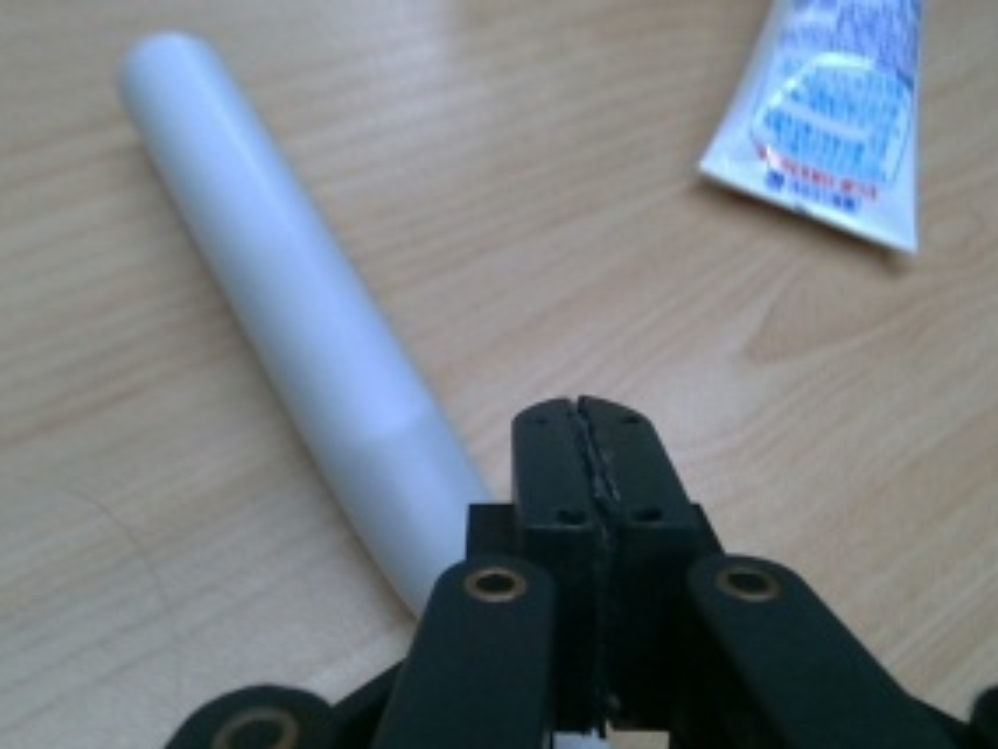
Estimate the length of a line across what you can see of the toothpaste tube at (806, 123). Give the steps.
Physical size ≈ 5.2 cm
Endpoints: (723, 122), (916, 126)
Size in the image = sqrt((916 - 723)^2 + (126 - 122)^2) = 193 px
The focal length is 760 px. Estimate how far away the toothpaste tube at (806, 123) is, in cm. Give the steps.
Distance = focal length * physical size / size in the image = 760 * 5.2 / 193 = 20.5 cm
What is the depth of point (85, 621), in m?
0.129
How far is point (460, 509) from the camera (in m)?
0.133
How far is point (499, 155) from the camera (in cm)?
20.2
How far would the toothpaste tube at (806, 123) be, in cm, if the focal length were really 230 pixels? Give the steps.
Distance = focal length * physical size / size in the image = 230 * 5.2 / 193 = 6.2 cm
